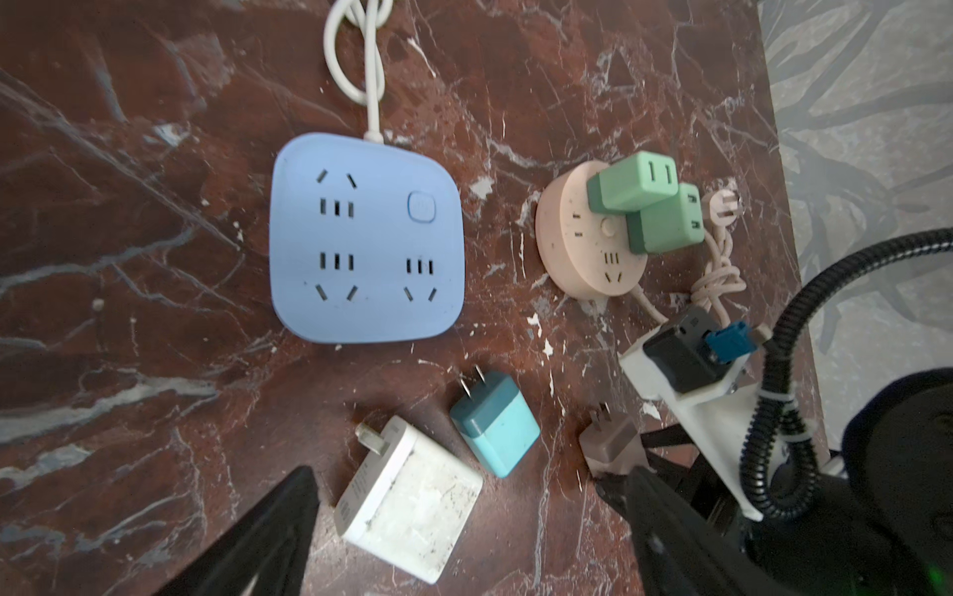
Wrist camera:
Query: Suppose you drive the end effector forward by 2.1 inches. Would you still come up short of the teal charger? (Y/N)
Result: Y.
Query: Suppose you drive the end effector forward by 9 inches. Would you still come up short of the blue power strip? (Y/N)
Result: N.
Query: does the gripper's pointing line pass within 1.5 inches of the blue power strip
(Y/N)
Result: N.
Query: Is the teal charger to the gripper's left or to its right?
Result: Right.
